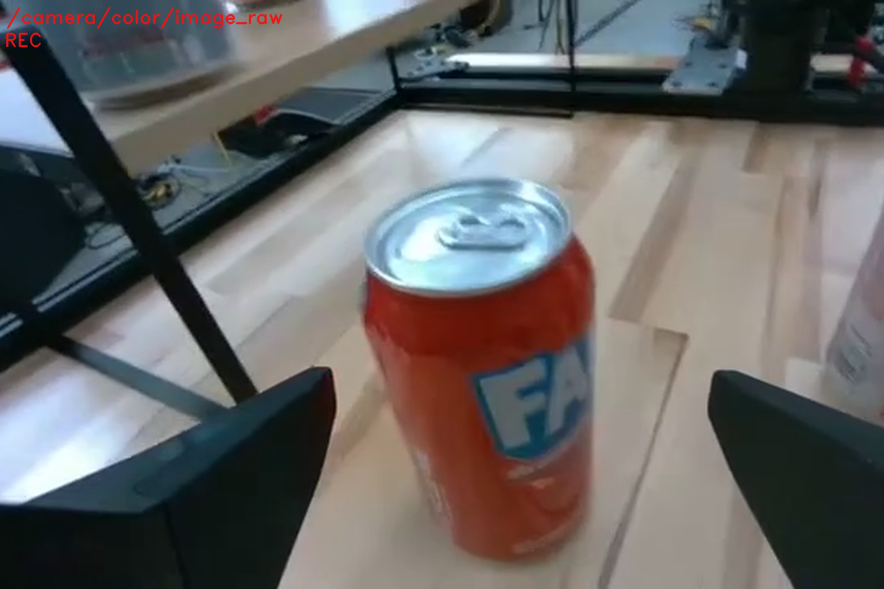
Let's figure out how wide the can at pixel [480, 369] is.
About 57 mm

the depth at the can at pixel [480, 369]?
About 124 mm

